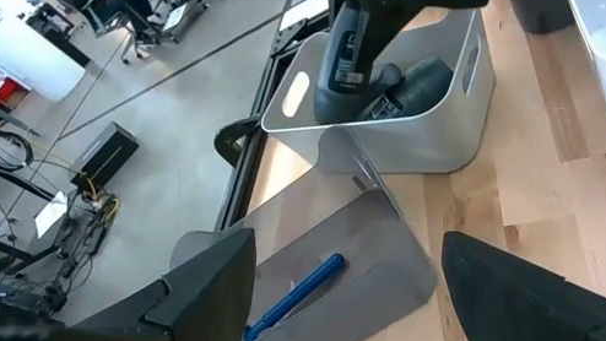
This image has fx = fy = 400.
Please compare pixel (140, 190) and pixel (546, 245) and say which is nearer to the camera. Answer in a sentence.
Pixel (546, 245) is closer.
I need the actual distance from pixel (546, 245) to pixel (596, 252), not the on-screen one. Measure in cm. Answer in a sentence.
It's about 3cm.
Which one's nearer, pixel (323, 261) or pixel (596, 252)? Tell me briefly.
Pixel (596, 252), I think.
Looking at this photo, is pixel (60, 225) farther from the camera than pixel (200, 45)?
no
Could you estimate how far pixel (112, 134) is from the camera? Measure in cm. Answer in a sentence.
The camera is 313cm from pixel (112, 134).
